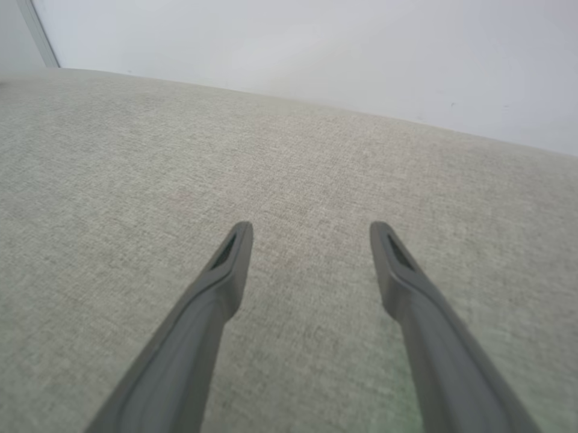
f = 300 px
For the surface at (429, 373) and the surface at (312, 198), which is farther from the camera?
The surface at (312, 198), I'd say.

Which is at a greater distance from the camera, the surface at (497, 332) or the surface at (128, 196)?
That would be the surface at (128, 196).

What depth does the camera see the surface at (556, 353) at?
It's 8.9 cm away.

